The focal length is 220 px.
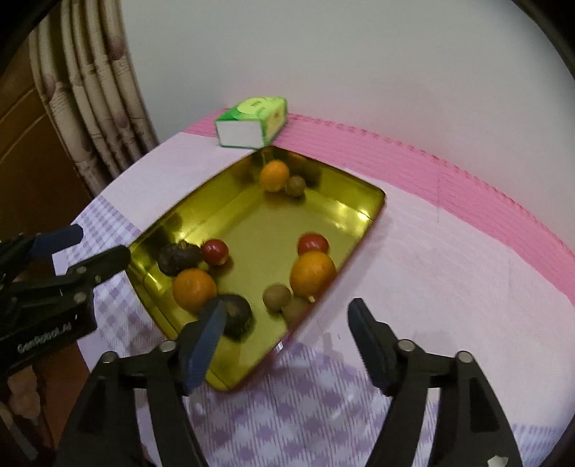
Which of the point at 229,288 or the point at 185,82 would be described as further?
the point at 185,82

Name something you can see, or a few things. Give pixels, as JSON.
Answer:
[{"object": "patterned curtain", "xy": [101, 108]}, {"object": "gold metal tray", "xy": [374, 205]}]

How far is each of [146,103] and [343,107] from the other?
0.888 m

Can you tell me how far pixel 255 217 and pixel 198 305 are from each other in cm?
12.8

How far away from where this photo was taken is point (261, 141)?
1.169 feet

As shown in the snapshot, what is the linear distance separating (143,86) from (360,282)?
3.544 ft

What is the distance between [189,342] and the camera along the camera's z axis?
0.075m

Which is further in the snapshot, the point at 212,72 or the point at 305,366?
the point at 212,72

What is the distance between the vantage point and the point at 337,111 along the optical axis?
40.0 cm

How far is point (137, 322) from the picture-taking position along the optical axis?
191 millimetres

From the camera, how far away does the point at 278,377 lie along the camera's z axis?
0.161 meters

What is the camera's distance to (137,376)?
55 mm

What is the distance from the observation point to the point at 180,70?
49.0cm

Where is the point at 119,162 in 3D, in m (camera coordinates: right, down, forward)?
(-0.768, -0.375, 0.759)

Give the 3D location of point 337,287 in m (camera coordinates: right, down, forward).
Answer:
(0.050, 0.042, 0.209)

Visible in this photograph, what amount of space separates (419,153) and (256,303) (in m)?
0.394

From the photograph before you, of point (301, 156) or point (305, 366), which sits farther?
point (301, 156)

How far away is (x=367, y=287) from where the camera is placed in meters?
0.206
